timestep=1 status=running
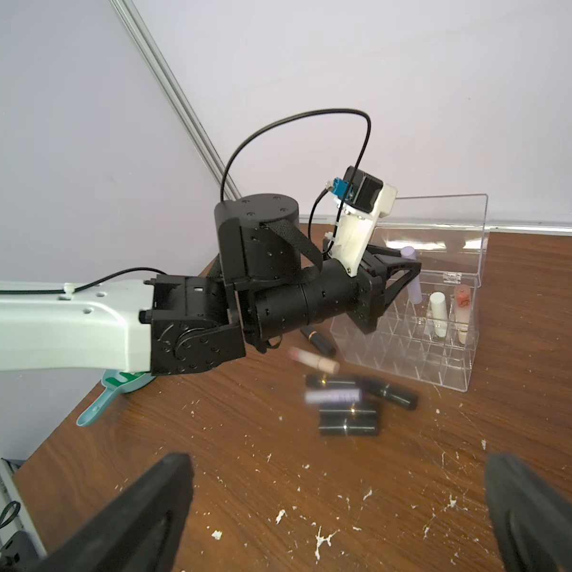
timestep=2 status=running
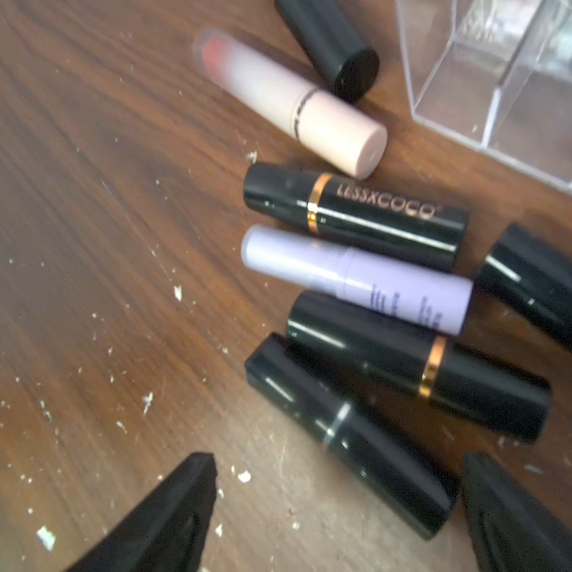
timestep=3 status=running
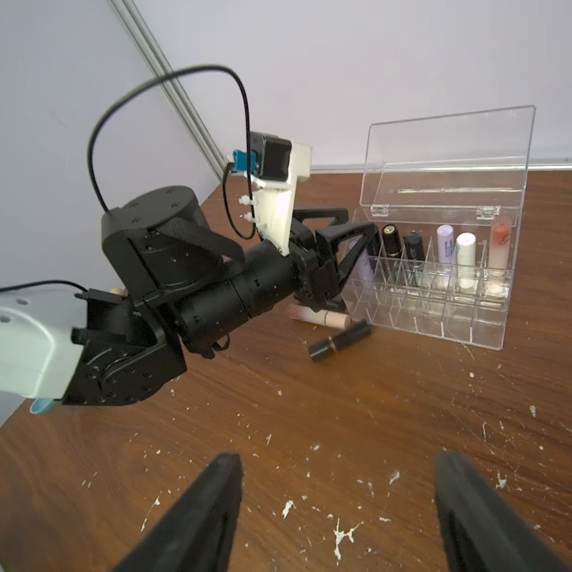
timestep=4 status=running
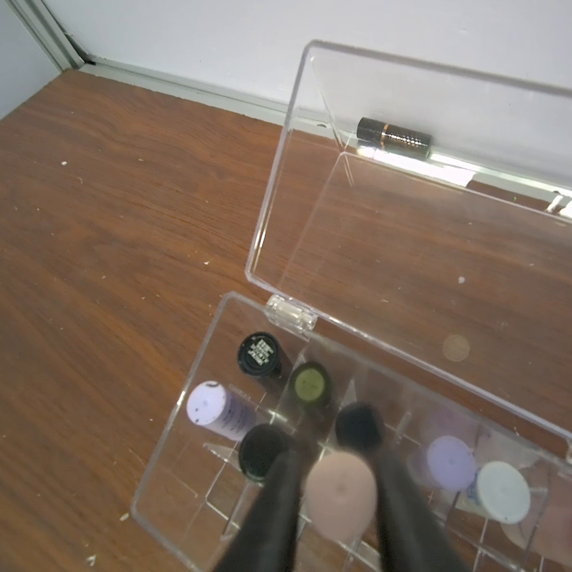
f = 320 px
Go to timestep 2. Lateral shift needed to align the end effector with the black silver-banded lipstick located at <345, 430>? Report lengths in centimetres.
0.7 to the right
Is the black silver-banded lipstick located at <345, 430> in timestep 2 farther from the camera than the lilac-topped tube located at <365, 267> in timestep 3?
nope
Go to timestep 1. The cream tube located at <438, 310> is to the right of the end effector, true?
yep
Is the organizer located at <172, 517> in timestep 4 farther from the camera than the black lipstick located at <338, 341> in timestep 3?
nope
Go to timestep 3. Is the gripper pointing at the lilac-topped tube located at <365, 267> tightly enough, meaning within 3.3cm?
nope
